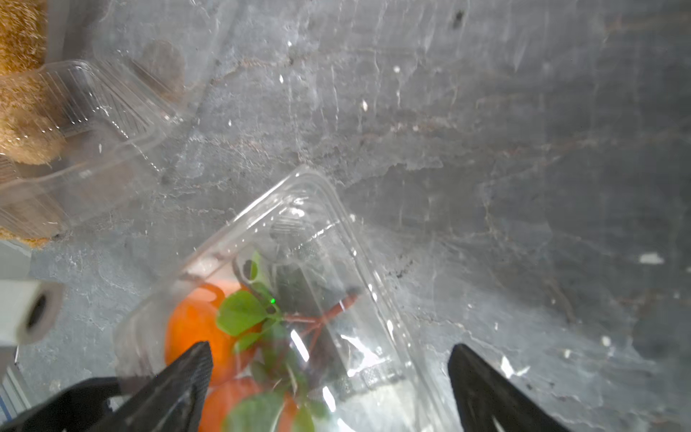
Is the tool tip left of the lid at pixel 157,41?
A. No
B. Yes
A
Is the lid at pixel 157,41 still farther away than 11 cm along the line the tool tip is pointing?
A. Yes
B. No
A
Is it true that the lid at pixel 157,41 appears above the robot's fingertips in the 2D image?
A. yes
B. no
A
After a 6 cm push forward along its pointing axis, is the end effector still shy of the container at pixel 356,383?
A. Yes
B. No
B
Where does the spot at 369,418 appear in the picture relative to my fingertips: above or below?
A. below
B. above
A
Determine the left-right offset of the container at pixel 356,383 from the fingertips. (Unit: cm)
1.4 cm to the right
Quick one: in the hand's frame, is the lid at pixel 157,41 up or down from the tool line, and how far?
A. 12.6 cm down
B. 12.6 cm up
B
